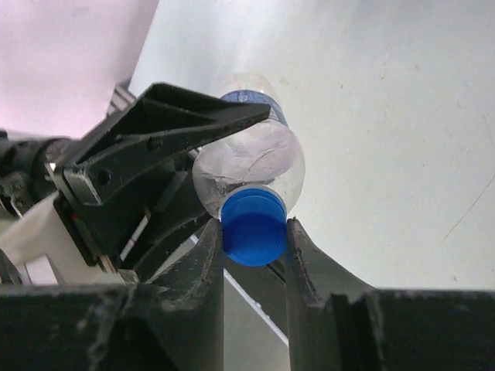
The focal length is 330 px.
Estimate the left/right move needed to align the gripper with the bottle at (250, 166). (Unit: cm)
0.4 cm to the left, roughly.
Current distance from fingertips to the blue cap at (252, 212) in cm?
Around 1.7 cm, I'd say.
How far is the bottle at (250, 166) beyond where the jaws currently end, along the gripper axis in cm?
That'd be 4.7 cm.
